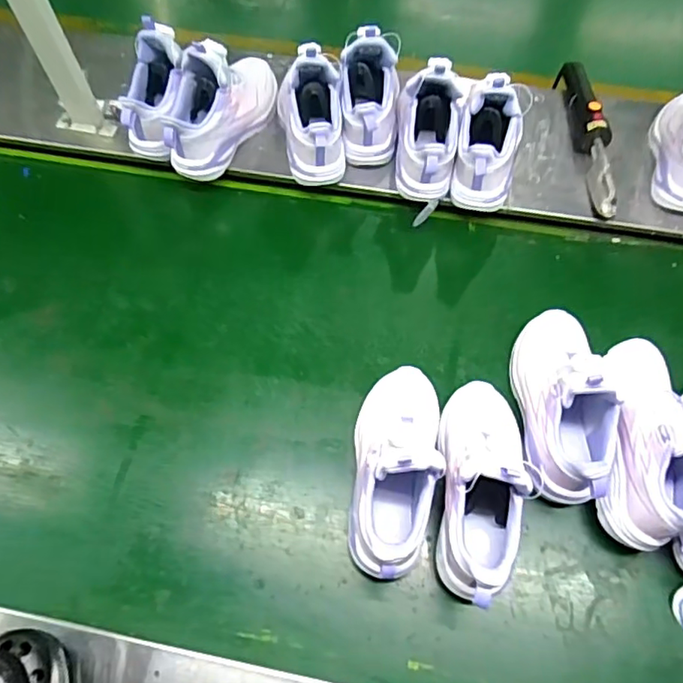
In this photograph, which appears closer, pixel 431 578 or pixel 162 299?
pixel 431 578

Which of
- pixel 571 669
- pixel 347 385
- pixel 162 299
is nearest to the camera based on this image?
pixel 571 669

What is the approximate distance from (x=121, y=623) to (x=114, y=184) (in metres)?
0.608

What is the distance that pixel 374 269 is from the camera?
74.0 cm

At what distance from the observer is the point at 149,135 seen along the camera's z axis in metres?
0.734

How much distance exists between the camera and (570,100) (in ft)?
2.671

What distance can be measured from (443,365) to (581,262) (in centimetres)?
24.9

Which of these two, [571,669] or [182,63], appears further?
[182,63]

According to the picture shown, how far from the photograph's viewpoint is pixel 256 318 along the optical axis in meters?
0.715

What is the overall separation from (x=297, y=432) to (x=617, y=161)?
1.857ft

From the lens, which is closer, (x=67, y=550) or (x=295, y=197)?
(x=67, y=550)

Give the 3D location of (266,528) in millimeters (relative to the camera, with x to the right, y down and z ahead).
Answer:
(-79, 197, 589)

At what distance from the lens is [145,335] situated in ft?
2.302

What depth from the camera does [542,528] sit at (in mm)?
592

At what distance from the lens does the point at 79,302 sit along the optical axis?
2.354 ft

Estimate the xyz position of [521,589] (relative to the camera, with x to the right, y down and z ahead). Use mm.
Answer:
(180, 249, 563)

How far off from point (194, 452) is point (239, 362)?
4.71 inches

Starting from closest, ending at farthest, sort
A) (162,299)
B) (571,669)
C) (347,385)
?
(571,669) → (347,385) → (162,299)

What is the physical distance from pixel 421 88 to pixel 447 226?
0.176 m

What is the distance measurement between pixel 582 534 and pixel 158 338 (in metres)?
0.537

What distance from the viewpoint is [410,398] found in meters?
0.590

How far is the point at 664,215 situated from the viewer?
2.457ft

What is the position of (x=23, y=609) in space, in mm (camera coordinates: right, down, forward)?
(-315, 266, 557)
